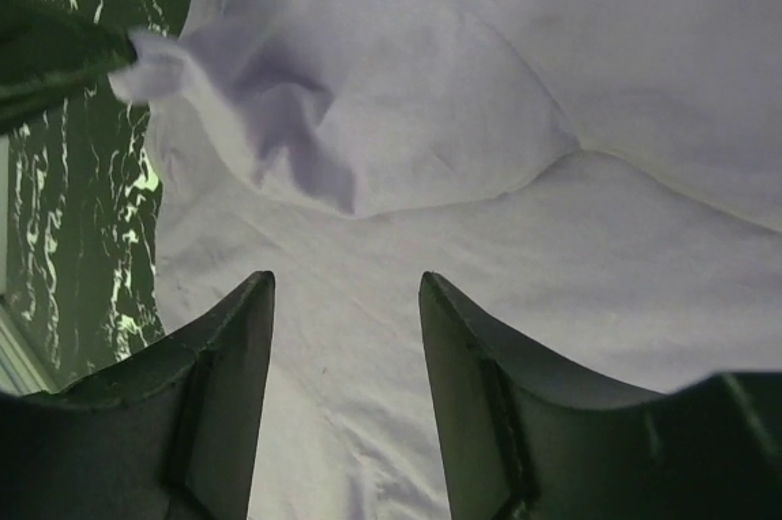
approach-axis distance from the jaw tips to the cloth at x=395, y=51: 11.9 centimetres.
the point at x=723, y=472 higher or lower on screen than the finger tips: Lower.
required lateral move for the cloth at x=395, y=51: Right.
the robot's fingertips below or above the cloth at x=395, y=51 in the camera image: Below.
